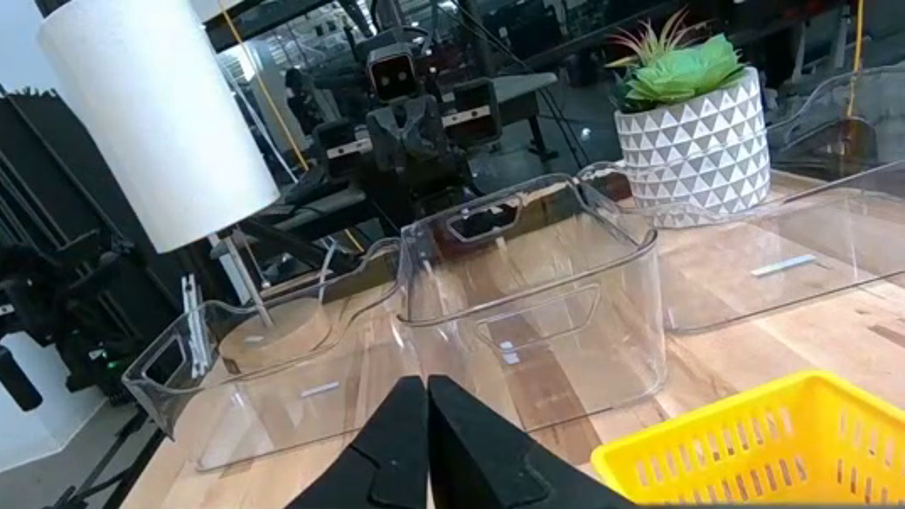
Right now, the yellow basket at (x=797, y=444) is 25.3 cm from the gripper tips.
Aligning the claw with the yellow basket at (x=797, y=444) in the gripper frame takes 19.5 cm to the right and 10.0 cm down.
